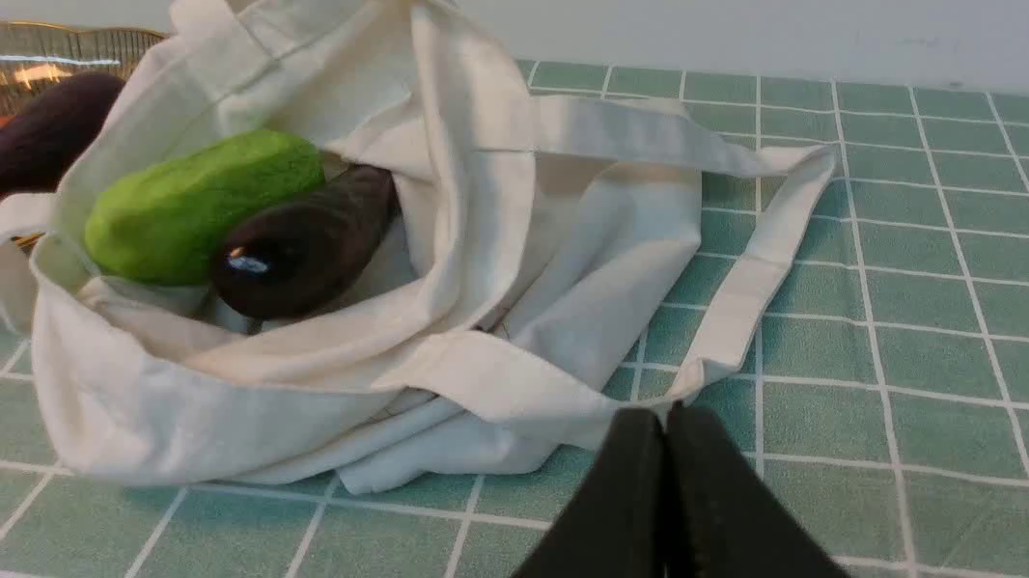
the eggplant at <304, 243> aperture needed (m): 0.040
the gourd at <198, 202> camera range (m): 0.319
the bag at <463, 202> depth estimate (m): 0.326
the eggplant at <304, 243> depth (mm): 315
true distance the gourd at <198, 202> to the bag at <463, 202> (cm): 9.5
